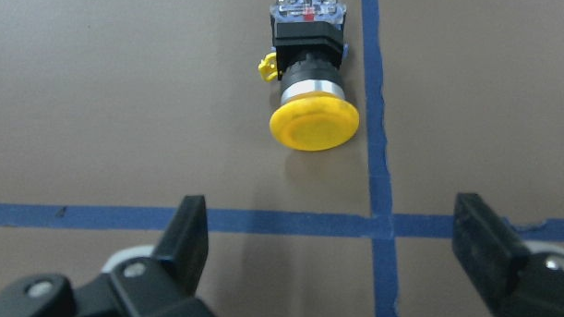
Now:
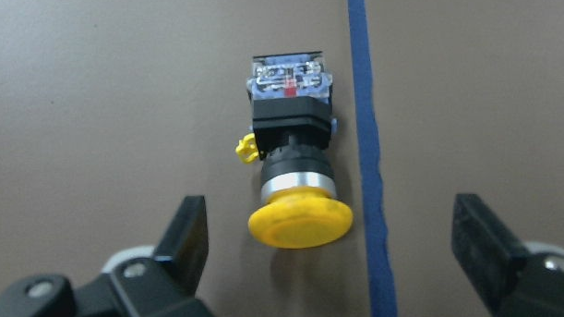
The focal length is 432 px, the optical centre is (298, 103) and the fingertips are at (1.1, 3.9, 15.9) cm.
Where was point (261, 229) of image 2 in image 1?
[281, 126]
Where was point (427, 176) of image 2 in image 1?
[424, 100]
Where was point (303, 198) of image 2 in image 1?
[320, 97]
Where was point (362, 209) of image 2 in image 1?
[365, 123]
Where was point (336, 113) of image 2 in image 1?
[346, 42]
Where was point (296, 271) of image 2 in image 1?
[307, 169]
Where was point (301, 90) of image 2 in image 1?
[318, 16]
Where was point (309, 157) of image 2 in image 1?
[325, 69]
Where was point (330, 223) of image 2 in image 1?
[341, 122]
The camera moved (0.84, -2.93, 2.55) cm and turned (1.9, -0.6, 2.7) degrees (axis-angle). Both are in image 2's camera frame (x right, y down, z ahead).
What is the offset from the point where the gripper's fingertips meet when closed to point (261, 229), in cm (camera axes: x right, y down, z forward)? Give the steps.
Same point in image 1: (281, 126)
Lens distortion: small
With the camera's turn undone = (281, 126) rotated by (-1.9, 0.6, -2.7) degrees = (287, 141)
Disparity in y = 141 - 229 = -88 px
Pixels from centre = 141 - 103 = 38 px
Depth = (focal length · move down - pixels from centre · move ahead) / disparity = (432 · (-2.93) - 38 · 2.55) / (-88) = (-1265.76 - 96.9) / (-88) = -1362.66 / (-88) = 15.5 cm
Right of the camera = (x - centre x) · depth / focal length = (261 - 298) · 15.5 / 432 = -1.3 cm
Down from the camera = (y - centre y) · depth / focal length = (229 - 103) · 15.5 / 432 = 4.5 cm
Offset = (right, down, depth) - fingertips = (-1.3, 4.5, 15.5) - (1.1, 3.9, 15.9) = (-2.4, 0.6, -0.4) cm
Is that point where the fingertips would close? maybe
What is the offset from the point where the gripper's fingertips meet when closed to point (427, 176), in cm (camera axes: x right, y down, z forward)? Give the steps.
Same point in image 1: (424, 100)
Lens distortion: small
With the camera's turn undone = (424, 100) rotated by (-1.9, 0.6, -2.7) degrees = (429, 108)
Disparity in y = 108 - 176 = -68 px
Pixels from centre = 108 - 103 = 5 px
Depth = (focal length · move down - pixels from centre · move ahead) / disparity = (432 · (-2.93) - 5 · 2.55) / (-68) = (-1265.76 - 12.75) / (-68) = -1278.51 / (-68) = 18.8 cm
Right of the camera = (x - centre x) · depth / focal length = (427 - 298) · 18.8 / 432 = 5.6 cm
Down from the camera = (y - centre y) · depth / focal length = (176 - 103) · 18.8 / 432 = 3.2 cm
Offset = (right, down, depth) - fingertips = (5.6, 3.2, 18.8) - (1.1, 3.9, 15.9) = (4.5, -0.7, 2.9) cm
Is that point where the fingertips would close? no
